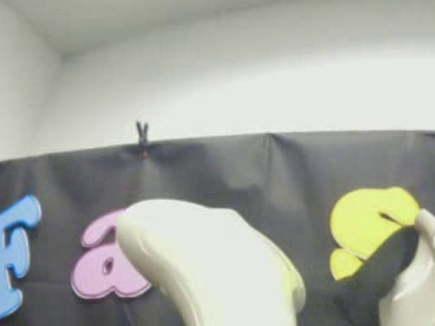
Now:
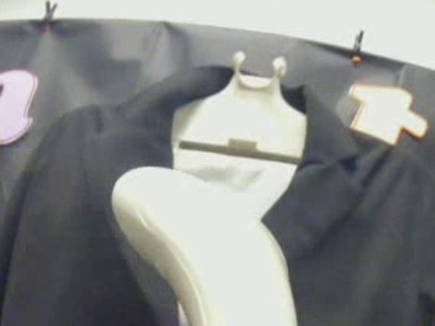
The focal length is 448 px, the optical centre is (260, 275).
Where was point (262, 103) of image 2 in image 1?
out of view
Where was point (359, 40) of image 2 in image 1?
out of view
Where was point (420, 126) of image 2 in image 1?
out of view
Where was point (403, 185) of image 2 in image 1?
out of view
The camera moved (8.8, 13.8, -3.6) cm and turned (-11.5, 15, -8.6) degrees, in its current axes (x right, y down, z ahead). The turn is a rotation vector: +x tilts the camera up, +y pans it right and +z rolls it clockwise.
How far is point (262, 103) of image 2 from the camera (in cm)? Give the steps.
In image 1: out of view, so can't triangulate
Depth by eye ≈ 42.1 cm
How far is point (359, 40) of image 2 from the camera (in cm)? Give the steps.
In image 1: out of view, so can't triangulate
Depth by eye ≈ 93.7 cm
